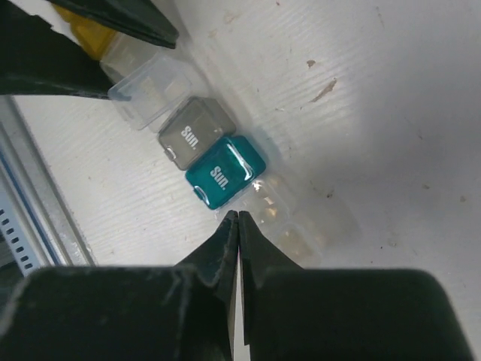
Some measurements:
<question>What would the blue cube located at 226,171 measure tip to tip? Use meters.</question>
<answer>0.043 m.</answer>
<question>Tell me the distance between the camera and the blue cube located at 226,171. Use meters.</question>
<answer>0.161 m.</answer>
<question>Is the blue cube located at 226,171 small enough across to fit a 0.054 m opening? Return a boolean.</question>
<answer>True</answer>
